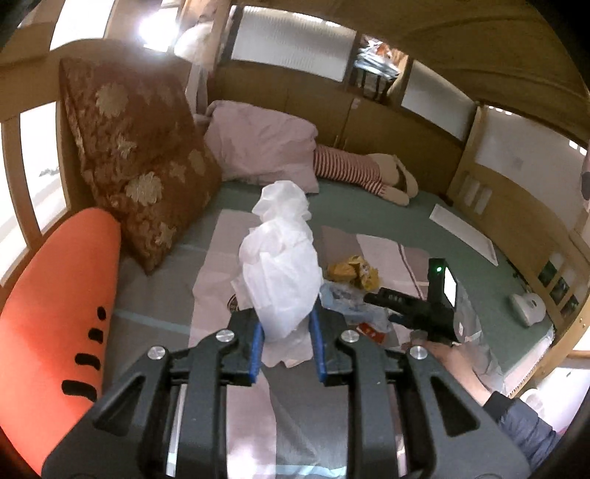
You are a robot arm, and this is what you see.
depth at the yellow snack bag near x=351, y=275 - 44 centimeters
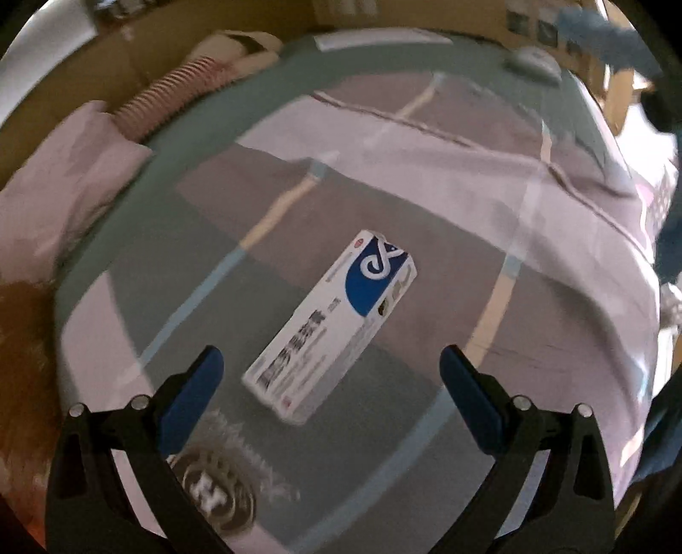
depth at the spot at pixel x=460, y=180 - 22 centimeters
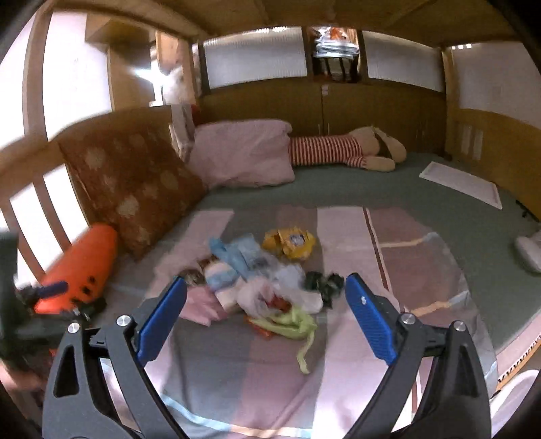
depth at the striped plush toy near x=342, y=150 - 100 centimeters
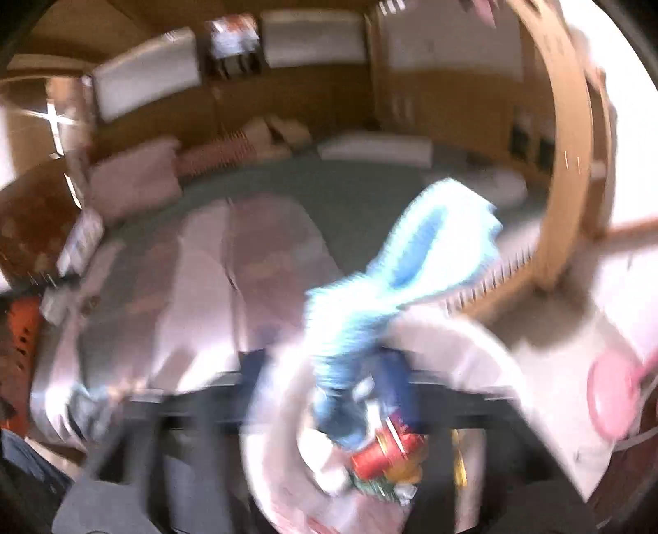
depth at the brown wooden headboard wall near x=288, y=99 - 132 centimeters
